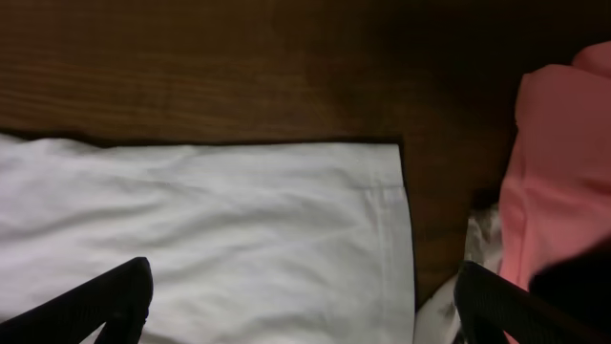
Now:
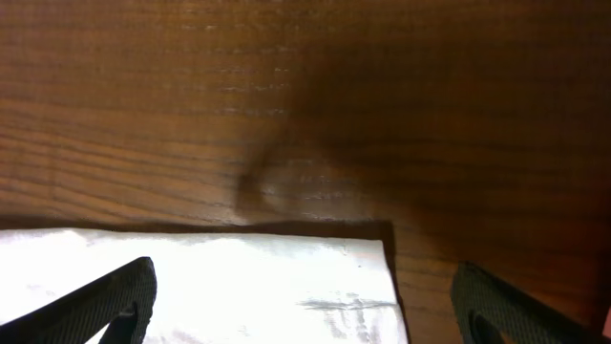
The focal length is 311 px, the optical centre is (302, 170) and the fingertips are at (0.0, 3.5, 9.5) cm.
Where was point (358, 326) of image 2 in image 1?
[380, 200]
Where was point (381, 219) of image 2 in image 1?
[397, 131]
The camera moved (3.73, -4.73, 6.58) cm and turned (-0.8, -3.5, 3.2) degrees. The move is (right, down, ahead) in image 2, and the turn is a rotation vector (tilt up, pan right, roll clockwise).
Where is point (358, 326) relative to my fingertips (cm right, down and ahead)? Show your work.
Match in image 1: (380, 200)
Lens distortion: small
Without the rotation = (380, 200) rotated by (0.8, 3.5, -3.2) degrees = (402, 191)
Disparity in y = 191 - 326 = -135 px
Pixels from centre = 191 - 170 = 21 px
Depth = (focal length * move down - pixels from centre * move ahead) / disparity = (311 * (-4.73) - 21 * 6.58) / (-135) = (-1471.03 - 138.18) / (-135) = -1609.21 / (-135) = 11.9 cm
Right of the camera = (x - centre x) * depth / focal length = (358 - 302) * 11.9 / 311 = 2.1 cm
Down from the camera = (y - centre y) * depth / focal length = (326 - 170) * 11.9 / 311 = 6.0 cm
Offset = (right, down, depth) - fingertips = (2.1, 6.0, 11.9) - (0.0, 3.5, 9.5) = (2.1, 2.5, 2.4) cm
Would closing now pinch that exact spot? no
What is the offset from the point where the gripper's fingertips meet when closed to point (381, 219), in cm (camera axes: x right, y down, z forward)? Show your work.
Match in image 1: (397, 131)
Lens distortion: small
Without the rotation = (397, 131) rotated by (0.8, 3.5, -3.2) degrees = (416, 120)
Disparity in y = 120 - 219 = -99 px
Pixels from centre = 120 - 170 = -50 px
Depth = (focal length * move down - pixels from centre * move ahead) / disparity = (311 * (-4.73) - (-50) * 6.58) / (-99) = (-1471.03 - (-329)) / (-99) = -1142.03 / (-99) = 11.5 cm
Right of the camera = (x - centre x) * depth / focal length = (381 - 302) * 11.5 / 311 = 2.9 cm
Down from the camera = (y - centre y) * depth / focal length = (219 - 170) * 11.5 / 311 = 1.8 cm
Offset = (right, down, depth) - fingertips = (2.9, 1.8, 11.5) - (0.0, 3.5, 9.5) = (2.9, -1.7, 2.0) cm
Would closing now pinch that exact spot? no
